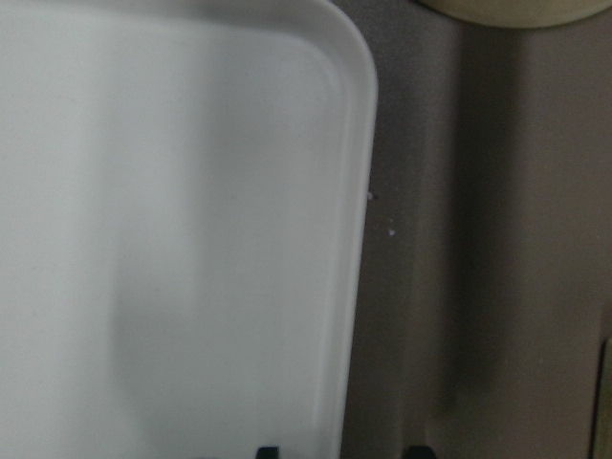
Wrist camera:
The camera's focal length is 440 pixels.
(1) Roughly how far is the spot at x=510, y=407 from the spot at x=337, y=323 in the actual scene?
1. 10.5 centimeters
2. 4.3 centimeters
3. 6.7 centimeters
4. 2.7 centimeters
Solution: 3
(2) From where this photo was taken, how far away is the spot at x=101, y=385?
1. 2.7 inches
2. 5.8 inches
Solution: 2
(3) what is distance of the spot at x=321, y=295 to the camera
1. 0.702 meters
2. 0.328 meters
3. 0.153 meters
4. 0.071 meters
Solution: 3
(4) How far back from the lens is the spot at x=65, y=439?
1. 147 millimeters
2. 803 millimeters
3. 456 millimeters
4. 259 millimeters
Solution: 1
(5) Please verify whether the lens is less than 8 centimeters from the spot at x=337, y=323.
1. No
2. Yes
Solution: 1
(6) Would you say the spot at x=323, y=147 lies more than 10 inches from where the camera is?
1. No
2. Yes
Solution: 1
